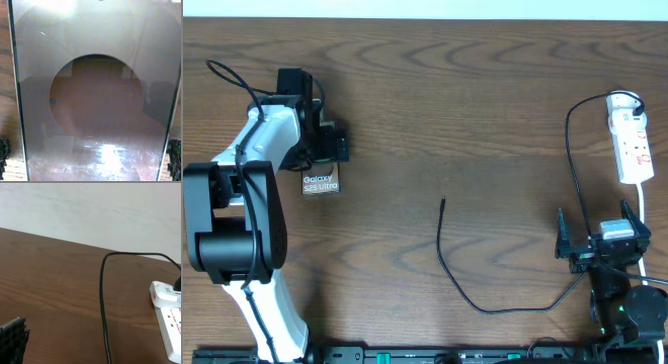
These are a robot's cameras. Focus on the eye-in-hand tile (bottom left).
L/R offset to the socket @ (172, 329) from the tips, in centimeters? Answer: 12.7 cm right
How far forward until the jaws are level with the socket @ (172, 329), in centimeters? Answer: ~15.7 cm
